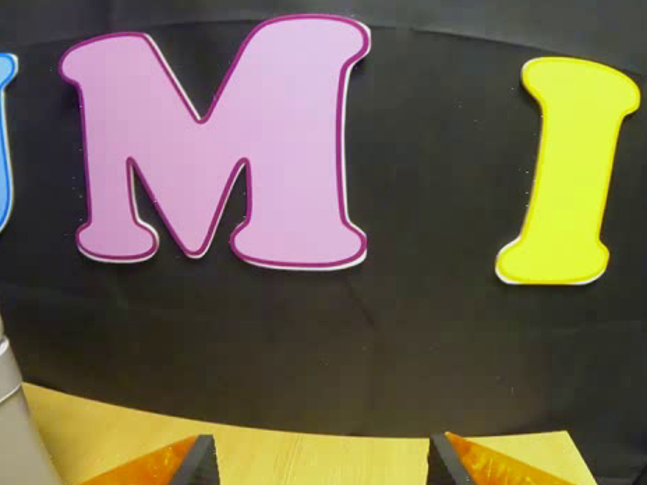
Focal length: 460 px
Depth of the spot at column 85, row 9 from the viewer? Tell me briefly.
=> The spot at column 85, row 9 sits about 41.8 cm away.
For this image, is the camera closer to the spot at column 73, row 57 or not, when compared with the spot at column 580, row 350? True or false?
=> true
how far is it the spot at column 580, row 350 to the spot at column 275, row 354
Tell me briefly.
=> Just about 42.2 cm.
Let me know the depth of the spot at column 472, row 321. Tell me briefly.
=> The spot at column 472, row 321 sits about 52.3 cm away.
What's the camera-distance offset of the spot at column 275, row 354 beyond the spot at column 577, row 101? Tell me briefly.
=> Around 12.9 cm, I think.
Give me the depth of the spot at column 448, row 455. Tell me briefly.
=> Approximately 12.1 cm.
